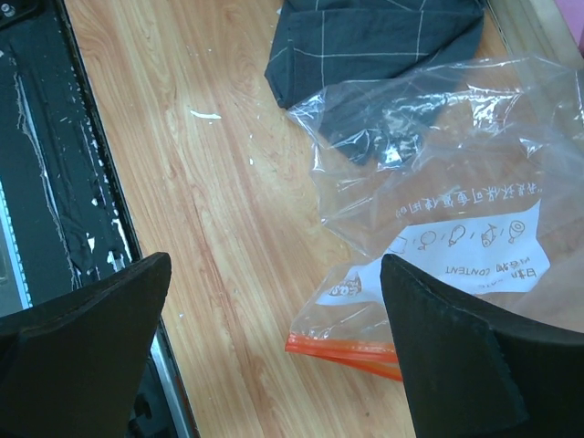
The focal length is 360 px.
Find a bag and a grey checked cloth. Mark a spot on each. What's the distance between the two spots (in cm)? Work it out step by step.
Bag: at (454, 175), depth ≈ 20.6 cm
Grey checked cloth: at (329, 41), depth ≈ 32.7 cm
Offset across the image ≈ 15.0 cm
Depth offset = 32.7 - 20.6 = 12.1 cm
Total distance = √(offset across the image² + depth offset²) = √(15.0² + 12.1²) = 19.3 cm
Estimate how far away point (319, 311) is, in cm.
22.8
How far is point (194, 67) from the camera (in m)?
0.375
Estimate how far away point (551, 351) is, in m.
0.054
